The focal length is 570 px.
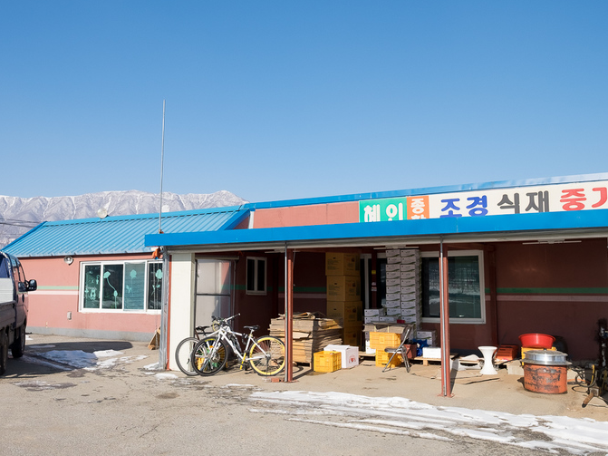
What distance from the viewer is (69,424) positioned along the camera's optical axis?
696 centimetres

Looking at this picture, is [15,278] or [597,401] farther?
[15,278]

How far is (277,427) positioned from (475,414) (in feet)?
9.33

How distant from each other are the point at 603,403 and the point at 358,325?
673 centimetres

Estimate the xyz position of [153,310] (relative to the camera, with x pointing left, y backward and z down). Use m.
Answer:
(4.88, -18.14, 2.68)

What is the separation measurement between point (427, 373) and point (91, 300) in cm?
1246

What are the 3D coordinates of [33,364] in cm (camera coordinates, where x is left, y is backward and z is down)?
(606, -1236, 306)

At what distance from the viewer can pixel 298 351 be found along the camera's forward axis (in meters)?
12.1

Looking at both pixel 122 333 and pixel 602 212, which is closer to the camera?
pixel 602 212

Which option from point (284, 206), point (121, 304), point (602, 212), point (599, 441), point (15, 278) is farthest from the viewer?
point (121, 304)

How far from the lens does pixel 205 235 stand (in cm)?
1145

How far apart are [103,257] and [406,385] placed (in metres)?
12.6

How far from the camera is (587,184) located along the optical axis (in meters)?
12.8

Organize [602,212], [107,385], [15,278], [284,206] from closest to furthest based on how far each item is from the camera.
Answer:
1. [602,212]
2. [107,385]
3. [15,278]
4. [284,206]

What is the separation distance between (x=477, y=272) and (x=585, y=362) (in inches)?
114

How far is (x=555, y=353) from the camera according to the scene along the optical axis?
9600 mm

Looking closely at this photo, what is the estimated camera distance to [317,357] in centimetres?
1186

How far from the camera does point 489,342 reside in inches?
519

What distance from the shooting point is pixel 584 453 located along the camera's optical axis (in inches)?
244

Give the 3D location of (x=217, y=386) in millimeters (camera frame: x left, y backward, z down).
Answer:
(1545, -10052, 2842)

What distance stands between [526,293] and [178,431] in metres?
9.14

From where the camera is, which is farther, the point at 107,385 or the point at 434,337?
the point at 434,337

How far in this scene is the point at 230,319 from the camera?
39.3ft
